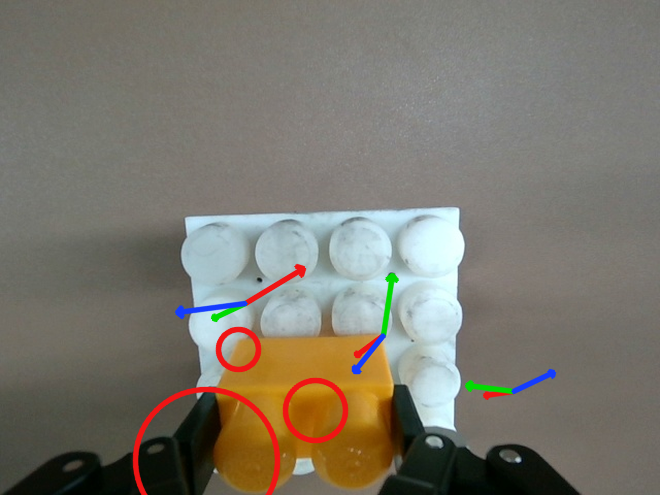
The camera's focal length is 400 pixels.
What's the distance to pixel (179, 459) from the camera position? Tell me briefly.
Around 113 millimetres.
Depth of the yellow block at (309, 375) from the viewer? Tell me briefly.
Depth: 144 millimetres.
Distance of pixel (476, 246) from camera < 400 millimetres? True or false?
true
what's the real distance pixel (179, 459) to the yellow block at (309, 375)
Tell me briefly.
approx 49 millimetres
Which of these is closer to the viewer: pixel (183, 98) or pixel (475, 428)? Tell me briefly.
Pixel (183, 98), it seems.
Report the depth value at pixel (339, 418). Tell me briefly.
127 millimetres or so.
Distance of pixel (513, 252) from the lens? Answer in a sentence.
Pixel (513, 252) sits about 196 millimetres away.
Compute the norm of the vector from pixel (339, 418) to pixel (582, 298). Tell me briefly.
Roughly 147 millimetres.
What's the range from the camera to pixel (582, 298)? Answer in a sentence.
I'd say 201 millimetres.
